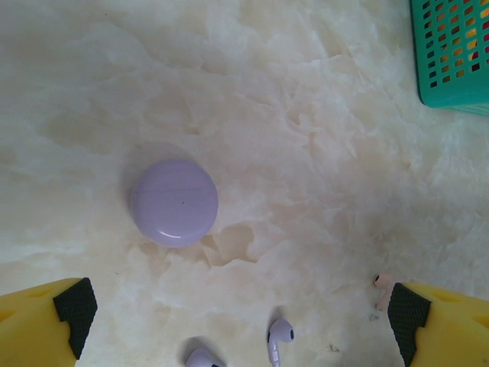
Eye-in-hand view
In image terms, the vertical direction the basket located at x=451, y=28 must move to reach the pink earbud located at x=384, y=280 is down.
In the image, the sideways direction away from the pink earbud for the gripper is left.
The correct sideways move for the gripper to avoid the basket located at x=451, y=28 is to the left.
